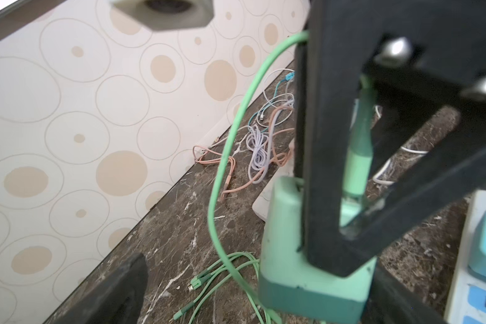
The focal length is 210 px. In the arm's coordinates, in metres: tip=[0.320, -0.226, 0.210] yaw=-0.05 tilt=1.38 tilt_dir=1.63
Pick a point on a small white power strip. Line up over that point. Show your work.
Small white power strip: at (483, 308)
Going straight down, the gripper lands: below the image
Gap right in the image ~ 0.119 m
Gap up in the image ~ 0.008 m
Image right, in the arm's axes = (cos(yaw), sin(yaw)) = (cos(-0.05), sin(-0.05)) = (0.999, -0.050)
Image up, in the arm's axes = (-sin(yaw), cos(yaw)) = (0.050, 0.999)
Move = gap right * image right + gap up * image up = 0.119 * (0.999, -0.050) + 0.008 * (0.050, 0.999) = (0.119, 0.002) m
Target = tip + move = (0.320, -0.226) + (0.119, 0.002) = (0.439, -0.224) m
Distance to move = sqrt(0.119**2 + 0.002**2) = 0.119 m
Lined up before the move (within 0.02 m)? 0.119 >= 0.02, so no
